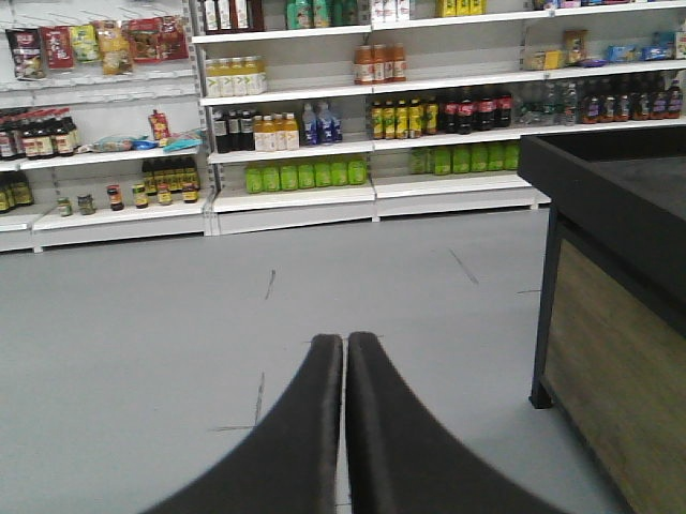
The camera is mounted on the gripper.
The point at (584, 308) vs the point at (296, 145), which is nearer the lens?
Between the point at (584, 308) and the point at (296, 145), the one that comes first in depth is the point at (584, 308).

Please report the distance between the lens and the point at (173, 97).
The camera is separated from the point at (173, 97) by 3.07 m.

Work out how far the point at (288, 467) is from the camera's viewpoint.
From the viewpoint of this photo, the point at (288, 467) is 0.07 m away.

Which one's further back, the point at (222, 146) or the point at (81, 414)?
Of the point at (222, 146) and the point at (81, 414), the one farther from the camera is the point at (222, 146).

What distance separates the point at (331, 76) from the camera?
Relative to the camera, the point at (331, 76) sits at a depth of 3.06 m.

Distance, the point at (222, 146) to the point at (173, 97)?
As the crow flies, the point at (222, 146) to the point at (173, 97) is 0.45 m.

